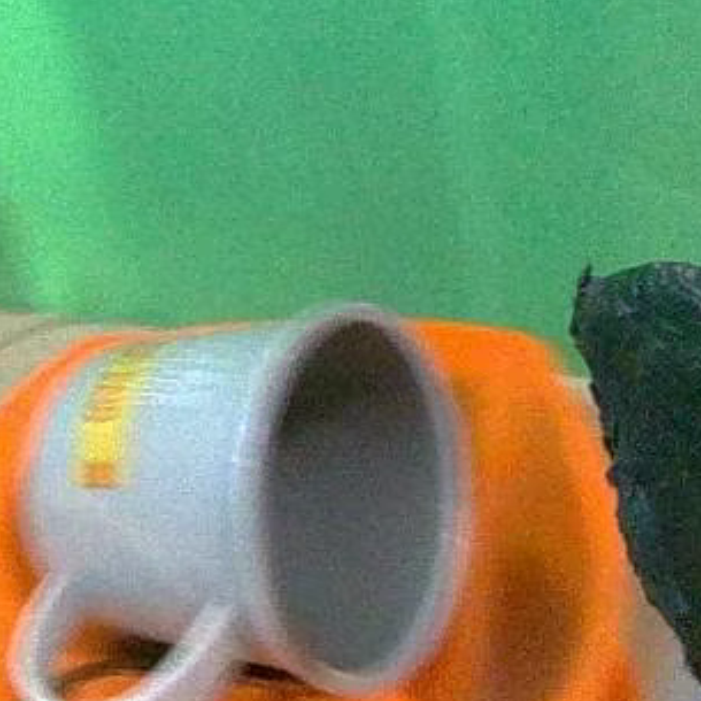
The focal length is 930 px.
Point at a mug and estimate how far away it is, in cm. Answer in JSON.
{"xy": [247, 492], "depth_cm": 17.0}
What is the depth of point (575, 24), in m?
0.254
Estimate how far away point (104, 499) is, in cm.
19.2
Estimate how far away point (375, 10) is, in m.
0.289
